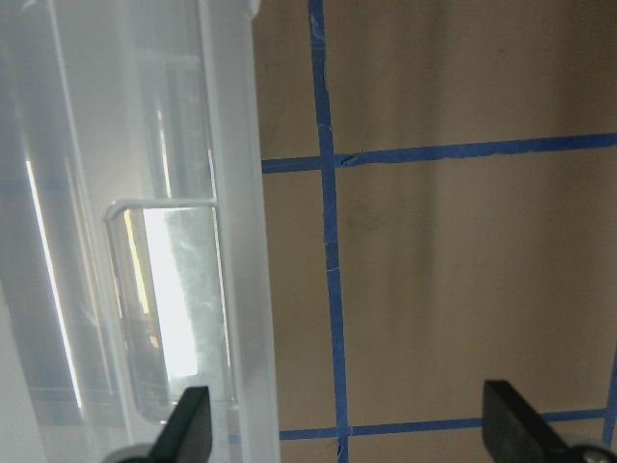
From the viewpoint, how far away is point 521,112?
316 mm

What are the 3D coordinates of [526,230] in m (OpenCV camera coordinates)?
(0.165, -0.001, 0.342)

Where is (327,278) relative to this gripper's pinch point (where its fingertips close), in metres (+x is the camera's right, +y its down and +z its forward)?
(0.001, -0.021, 0.191)

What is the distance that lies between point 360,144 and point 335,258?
0.089 meters

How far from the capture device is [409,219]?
0.338m

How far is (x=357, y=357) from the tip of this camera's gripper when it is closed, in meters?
0.220

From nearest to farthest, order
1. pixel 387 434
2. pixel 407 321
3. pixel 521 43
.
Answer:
pixel 521 43, pixel 407 321, pixel 387 434

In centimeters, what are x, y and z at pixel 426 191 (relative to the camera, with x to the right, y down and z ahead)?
(8.6, -3.0, 33.2)

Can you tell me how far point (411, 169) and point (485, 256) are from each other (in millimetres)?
92

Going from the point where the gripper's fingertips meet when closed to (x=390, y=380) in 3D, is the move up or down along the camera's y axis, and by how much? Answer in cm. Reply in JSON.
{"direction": "down", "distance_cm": 6.9}

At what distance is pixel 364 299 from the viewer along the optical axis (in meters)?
0.357

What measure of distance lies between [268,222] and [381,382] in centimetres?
16.9

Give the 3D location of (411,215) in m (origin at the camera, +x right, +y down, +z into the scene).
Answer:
(0.076, -0.012, 0.337)

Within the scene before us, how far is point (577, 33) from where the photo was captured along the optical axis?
0.301m

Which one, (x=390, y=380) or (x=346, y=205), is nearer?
(x=346, y=205)

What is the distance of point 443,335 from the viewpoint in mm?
368

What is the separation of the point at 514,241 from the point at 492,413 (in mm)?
235

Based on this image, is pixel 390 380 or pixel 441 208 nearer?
pixel 441 208

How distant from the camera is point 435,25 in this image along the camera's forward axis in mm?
298

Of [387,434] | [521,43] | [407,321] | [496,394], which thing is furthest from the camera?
[387,434]

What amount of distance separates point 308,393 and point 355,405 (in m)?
0.042

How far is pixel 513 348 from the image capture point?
0.373 meters

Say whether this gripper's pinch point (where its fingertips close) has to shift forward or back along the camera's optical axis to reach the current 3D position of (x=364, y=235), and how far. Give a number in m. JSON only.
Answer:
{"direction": "forward", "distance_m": 0.181}

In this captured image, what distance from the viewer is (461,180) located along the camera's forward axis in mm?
330

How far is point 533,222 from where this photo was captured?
13.38 inches

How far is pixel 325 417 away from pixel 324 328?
0.284 feet
